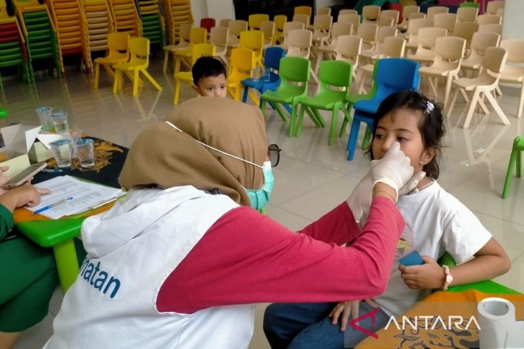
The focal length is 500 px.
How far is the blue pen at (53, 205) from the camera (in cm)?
190.8
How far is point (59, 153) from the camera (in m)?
2.361
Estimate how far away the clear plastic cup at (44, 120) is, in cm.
288.9
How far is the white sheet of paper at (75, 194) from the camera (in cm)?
199.2
